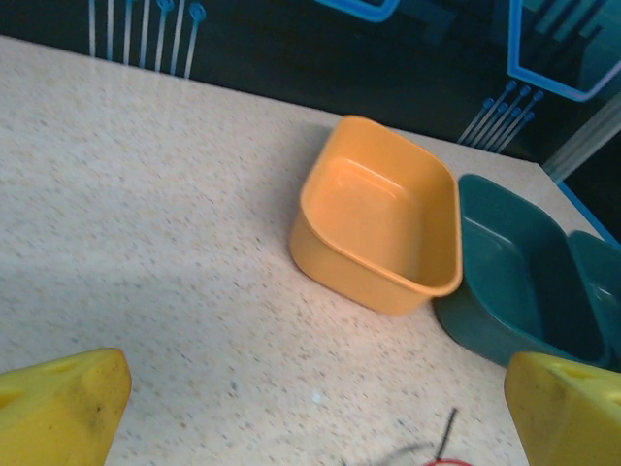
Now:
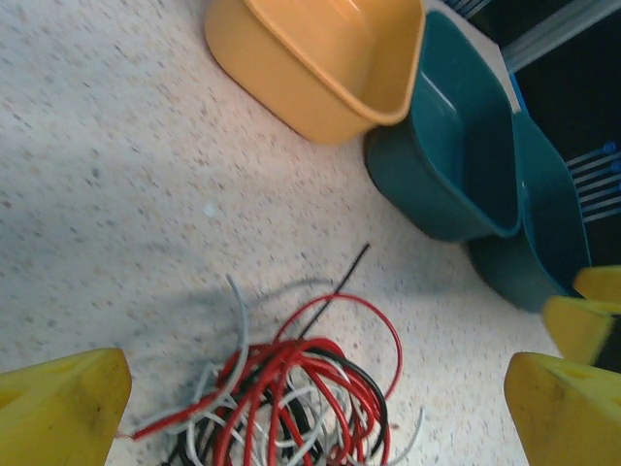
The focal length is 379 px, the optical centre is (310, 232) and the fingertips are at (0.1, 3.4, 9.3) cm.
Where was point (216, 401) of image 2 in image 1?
out of view
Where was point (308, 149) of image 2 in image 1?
[384, 320]
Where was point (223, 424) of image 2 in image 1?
out of view
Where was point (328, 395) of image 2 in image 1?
out of view
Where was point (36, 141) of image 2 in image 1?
[195, 371]
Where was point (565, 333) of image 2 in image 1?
out of view
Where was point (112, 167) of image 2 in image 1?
[243, 378]
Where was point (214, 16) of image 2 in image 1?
[295, 239]
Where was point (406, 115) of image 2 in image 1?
[461, 280]
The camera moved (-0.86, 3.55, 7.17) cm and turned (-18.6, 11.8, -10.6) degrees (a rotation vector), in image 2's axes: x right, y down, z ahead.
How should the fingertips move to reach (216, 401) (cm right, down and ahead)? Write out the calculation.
Match in image 1: out of view, so can't triangulate
Depth by eye ~ 16.7 cm
Right of the camera = (x - centre x) * depth / focal length = (216 - 310) * 16.7 / 379 = -4.1 cm
Down from the camera = (y - centre y) * depth / focal length = (401 - 232) * 16.7 / 379 = 7.4 cm
Offset = (right, down, depth) - fingertips = (-4.1, 7.4, 16.7) - (0.1, 3.4, 9.3) = (-4.2, 4.0, 7.4) cm
Would the fingertips close on that exact spot? no
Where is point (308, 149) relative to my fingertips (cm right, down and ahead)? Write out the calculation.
Match in image 1: (384, 320)
Lens distortion: small
Corrected for the turn = (384, 320) rotated by (18.6, -11.8, 10.6) degrees = (298, 200)
Disparity in y = 200 - 149 = 51 px
Pixels from centre = 200 - 232 = -32 px
Depth = (focal length * move down - pixels from centre * move ahead) / disparity = (379 * 3.55 - (-32) * 7.17) / 51 = (1345.45 - (-229.44)) / 51 = 1574.89 / 51 = 30.9 cm
Right of the camera = (x - centre x) * depth / focal length = (308 - 310) * 30.9 / 379 = -0.2 cm
Down from the camera = (y - centre y) * depth / focal length = (149 - 232) * 30.9 / 379 = -6.8 cm
Offset = (right, down, depth) - fingertips = (-0.2, -6.8, 30.9) - (0.1, 3.4, 9.3) = (-0.3, -10.2, 21.6) cm
Would the fingertips close on that exact spot? no
